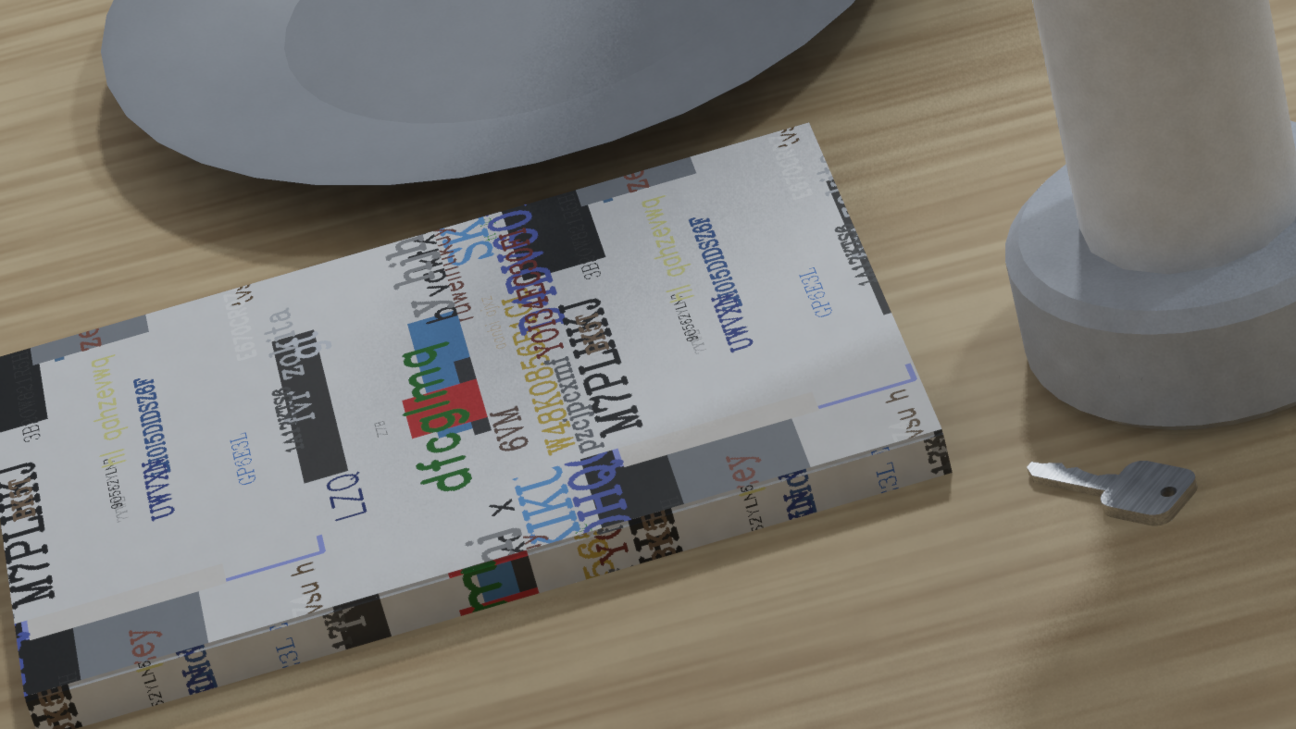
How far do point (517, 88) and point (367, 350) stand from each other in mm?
138

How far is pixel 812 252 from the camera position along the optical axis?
4.289 ft

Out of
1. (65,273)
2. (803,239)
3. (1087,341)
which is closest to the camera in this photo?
(1087,341)

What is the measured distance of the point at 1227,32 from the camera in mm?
1190

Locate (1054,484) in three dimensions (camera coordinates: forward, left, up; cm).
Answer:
(122.0, -9.7, -2.9)

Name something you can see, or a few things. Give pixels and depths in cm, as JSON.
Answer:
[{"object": "book", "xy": [447, 427], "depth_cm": 127.7}]

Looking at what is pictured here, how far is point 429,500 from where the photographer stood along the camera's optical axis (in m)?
1.252

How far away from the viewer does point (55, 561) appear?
1267 millimetres

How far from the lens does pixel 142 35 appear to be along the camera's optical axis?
1476 mm

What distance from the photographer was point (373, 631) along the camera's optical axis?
1229 millimetres

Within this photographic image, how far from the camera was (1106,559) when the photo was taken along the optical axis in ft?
3.915

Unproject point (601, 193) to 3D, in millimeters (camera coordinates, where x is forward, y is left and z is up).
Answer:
(1353, 12, 45)

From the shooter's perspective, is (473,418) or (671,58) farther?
(671,58)

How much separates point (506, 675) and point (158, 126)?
0.916 feet

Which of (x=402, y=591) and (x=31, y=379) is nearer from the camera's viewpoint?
(x=402, y=591)

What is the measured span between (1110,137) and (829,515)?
0.374 ft

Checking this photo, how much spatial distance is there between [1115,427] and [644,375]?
0.398 ft

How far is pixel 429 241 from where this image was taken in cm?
135.2
